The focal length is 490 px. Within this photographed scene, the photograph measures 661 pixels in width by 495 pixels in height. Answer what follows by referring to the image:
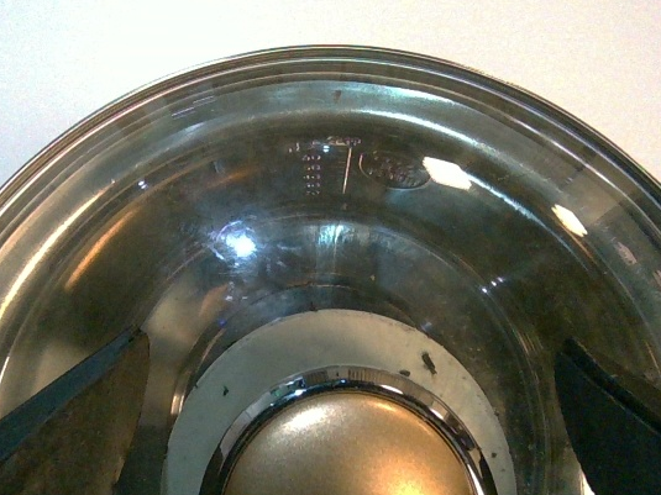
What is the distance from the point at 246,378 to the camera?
9.2 centimetres

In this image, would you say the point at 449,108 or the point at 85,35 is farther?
the point at 85,35

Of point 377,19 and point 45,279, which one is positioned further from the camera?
point 377,19

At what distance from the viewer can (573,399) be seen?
0.097 meters

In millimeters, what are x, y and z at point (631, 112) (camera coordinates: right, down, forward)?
(191, -86, 320)

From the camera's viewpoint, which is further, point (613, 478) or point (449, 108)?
point (449, 108)

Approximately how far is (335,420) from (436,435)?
1.7 centimetres

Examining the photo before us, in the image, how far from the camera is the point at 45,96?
0.303 m

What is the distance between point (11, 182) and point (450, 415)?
130 mm

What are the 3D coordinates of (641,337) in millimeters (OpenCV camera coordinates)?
(94, 27, 153)

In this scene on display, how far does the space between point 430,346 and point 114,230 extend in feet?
0.363

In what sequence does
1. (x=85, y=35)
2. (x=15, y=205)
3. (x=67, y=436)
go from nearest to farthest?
(x=67, y=436) → (x=15, y=205) → (x=85, y=35)

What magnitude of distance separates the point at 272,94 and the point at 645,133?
0.265 meters

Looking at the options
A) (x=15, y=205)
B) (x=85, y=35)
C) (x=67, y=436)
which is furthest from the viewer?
(x=85, y=35)

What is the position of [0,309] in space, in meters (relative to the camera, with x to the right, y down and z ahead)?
(-0.095, 0.018, 0.137)

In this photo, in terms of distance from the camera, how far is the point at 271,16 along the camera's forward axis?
328mm

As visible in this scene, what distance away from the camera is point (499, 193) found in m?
0.170

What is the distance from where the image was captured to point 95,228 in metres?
0.155

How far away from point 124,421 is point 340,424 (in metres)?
0.040

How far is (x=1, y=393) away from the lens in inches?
5.38

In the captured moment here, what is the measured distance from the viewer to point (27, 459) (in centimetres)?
6.4

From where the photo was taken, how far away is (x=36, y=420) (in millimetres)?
70

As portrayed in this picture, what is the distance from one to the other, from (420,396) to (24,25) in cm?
36.8
